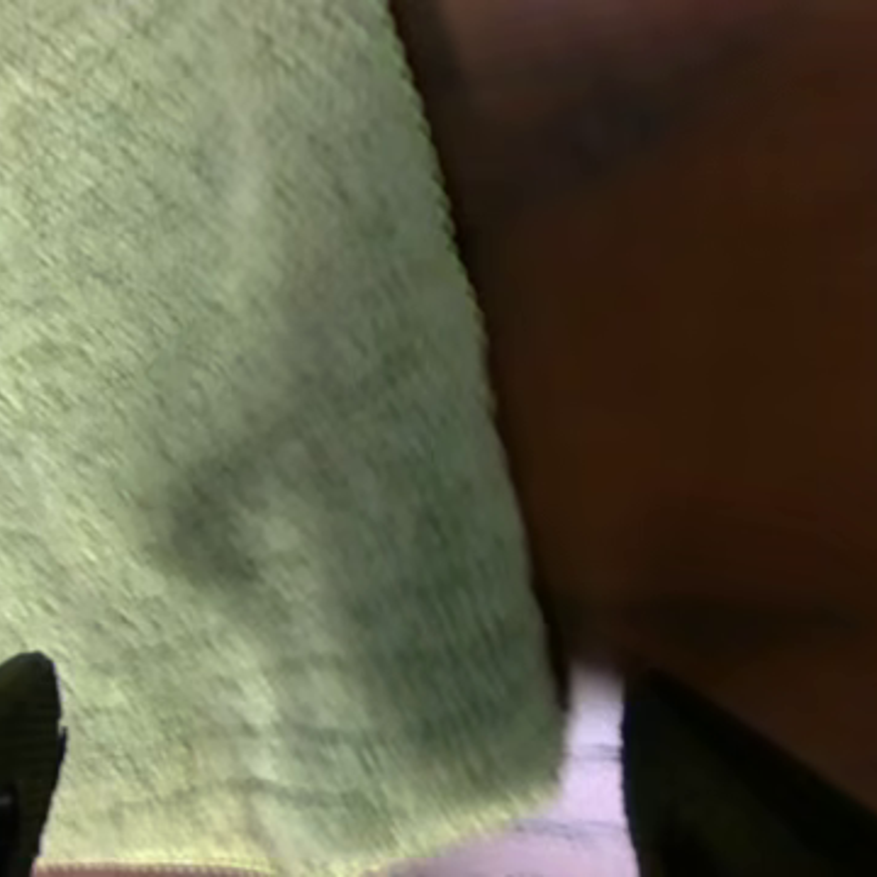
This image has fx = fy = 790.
How far ahead of your fingertips is the green cloth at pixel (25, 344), counting only the way the gripper faces? approximately 1.5 inches
Is the green cloth left or right of the gripper, and by how much? 1.8 inches left
Determine the vertical component, in the gripper camera image, of the green cloth's offset from the gripper's pointing line. 1.4 inches up
